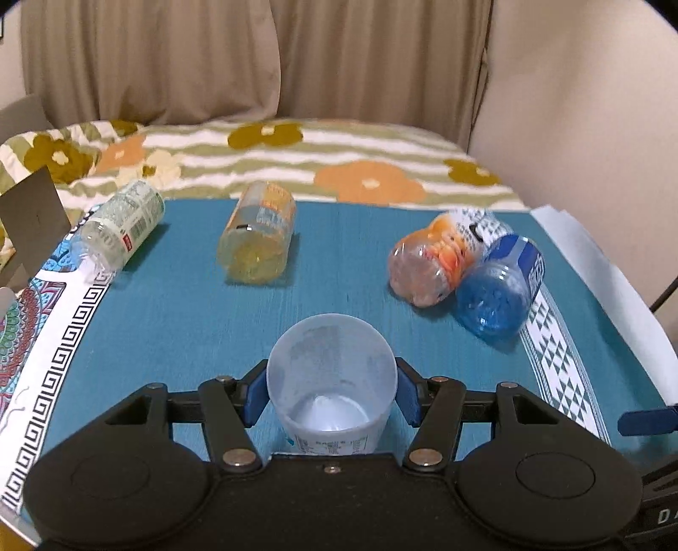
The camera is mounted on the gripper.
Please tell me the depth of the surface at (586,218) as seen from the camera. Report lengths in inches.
25.8 in
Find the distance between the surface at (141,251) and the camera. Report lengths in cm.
28.9 cm
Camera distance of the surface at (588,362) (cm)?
23.1 cm
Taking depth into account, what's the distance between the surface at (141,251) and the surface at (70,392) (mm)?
168 mm
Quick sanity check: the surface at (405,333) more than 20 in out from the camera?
nope
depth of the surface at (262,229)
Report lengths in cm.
23.5 cm
